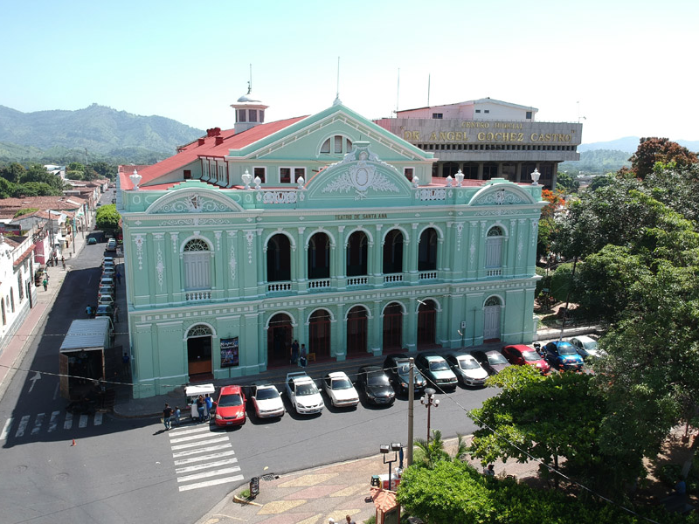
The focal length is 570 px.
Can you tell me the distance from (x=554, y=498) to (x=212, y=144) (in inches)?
1548

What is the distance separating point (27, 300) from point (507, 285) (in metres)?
38.0

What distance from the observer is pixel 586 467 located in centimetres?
1882

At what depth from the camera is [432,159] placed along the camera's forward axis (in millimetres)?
37754

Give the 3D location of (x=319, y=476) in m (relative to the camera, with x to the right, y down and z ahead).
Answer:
(-1.21, 8.59, 22.73)

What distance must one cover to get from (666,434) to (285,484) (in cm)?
1342

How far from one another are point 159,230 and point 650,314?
2195 centimetres

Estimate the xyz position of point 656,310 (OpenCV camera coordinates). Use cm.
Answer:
(1003, 158, 1874)

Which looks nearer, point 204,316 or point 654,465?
point 654,465

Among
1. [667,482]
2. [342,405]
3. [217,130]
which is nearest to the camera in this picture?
[667,482]

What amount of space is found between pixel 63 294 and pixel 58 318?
829cm

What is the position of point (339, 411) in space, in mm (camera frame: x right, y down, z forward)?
(-509, 7515, 28496)

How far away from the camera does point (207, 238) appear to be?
2963 cm

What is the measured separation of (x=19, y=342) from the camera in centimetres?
3911

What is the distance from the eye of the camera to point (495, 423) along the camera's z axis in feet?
65.5

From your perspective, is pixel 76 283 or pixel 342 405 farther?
pixel 76 283

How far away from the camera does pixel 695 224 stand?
3246 cm

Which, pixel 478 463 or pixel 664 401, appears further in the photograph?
pixel 478 463

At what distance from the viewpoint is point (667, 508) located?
19.8m

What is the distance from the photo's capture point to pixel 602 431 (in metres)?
17.5

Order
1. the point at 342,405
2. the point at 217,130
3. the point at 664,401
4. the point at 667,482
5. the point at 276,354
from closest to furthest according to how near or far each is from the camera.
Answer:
1. the point at 664,401
2. the point at 667,482
3. the point at 342,405
4. the point at 276,354
5. the point at 217,130

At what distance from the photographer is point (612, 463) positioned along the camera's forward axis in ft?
59.4

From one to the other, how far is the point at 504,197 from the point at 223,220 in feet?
57.3
